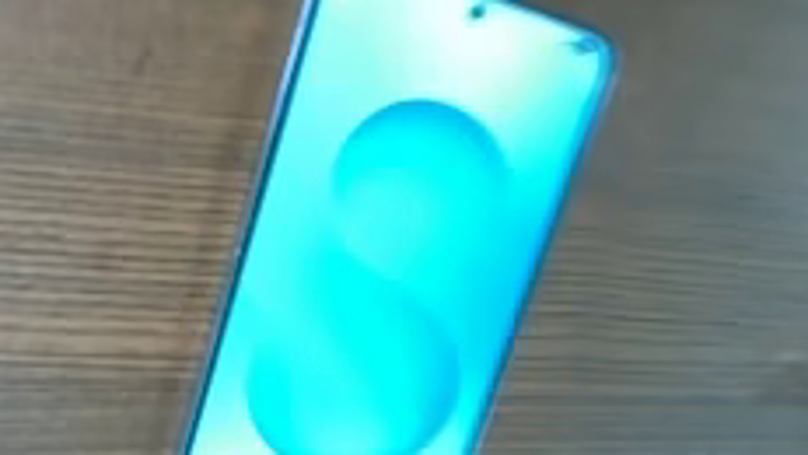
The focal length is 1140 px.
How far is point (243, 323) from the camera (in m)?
0.256
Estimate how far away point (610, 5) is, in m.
0.262
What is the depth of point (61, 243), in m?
0.244
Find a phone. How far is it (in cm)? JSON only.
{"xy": [449, 82], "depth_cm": 24.9}
